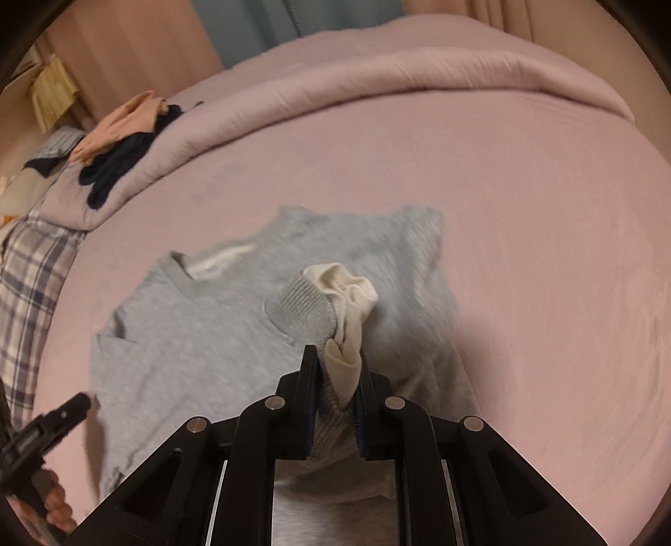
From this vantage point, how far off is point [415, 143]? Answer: approximately 24.9 cm
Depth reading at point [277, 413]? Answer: approximately 7.0 cm
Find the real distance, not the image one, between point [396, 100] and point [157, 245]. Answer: approximately 41.9 cm
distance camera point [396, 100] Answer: approximately 31.7 cm
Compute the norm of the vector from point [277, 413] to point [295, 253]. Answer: approximately 14.3 cm
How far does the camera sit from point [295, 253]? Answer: approximately 19.7 cm
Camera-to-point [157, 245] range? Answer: approximately 30.5 cm
